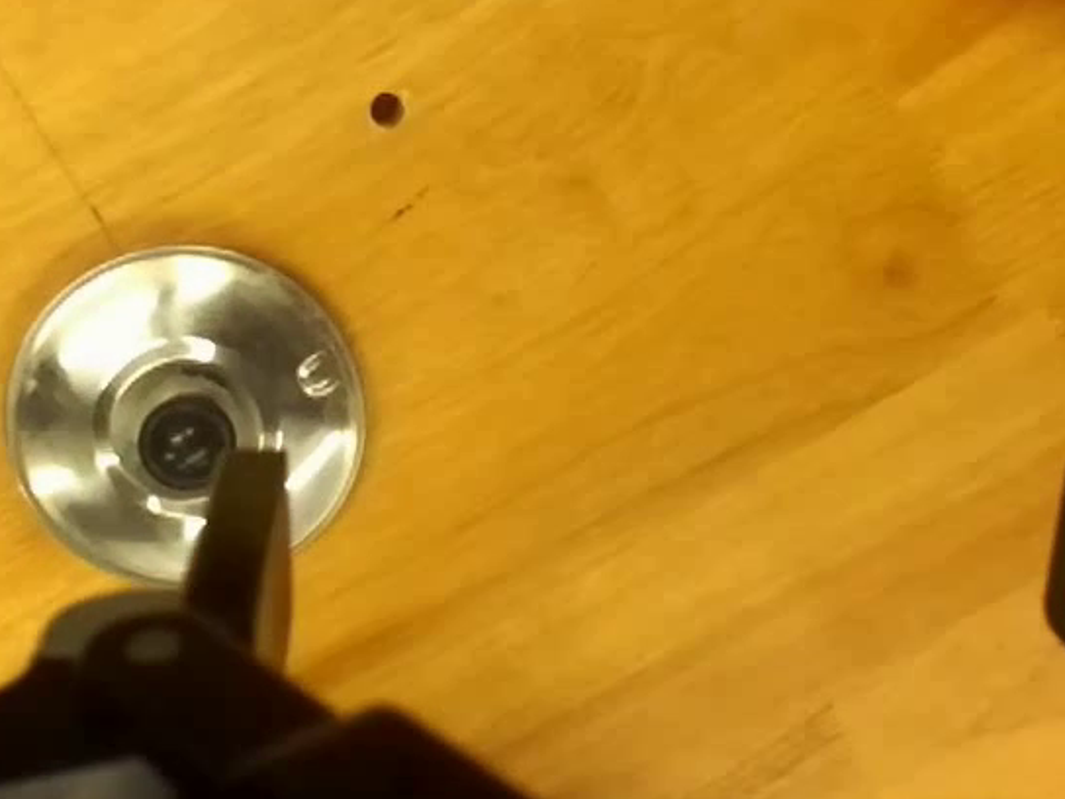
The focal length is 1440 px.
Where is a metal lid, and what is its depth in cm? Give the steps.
Pixel: (183, 363)
Endpoints: (11, 461), (350, 357)
Apparent size = √((350 - 11)² + (461 - 357)²) = 355 px
True size ≈ 9.4 cm
Distance from the camera = focal length · true size / apparent size = 1440 · 9.4 / 355 = 38.1 cm
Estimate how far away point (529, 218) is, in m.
0.391
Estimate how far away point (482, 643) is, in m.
0.419
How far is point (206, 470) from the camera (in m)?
0.380
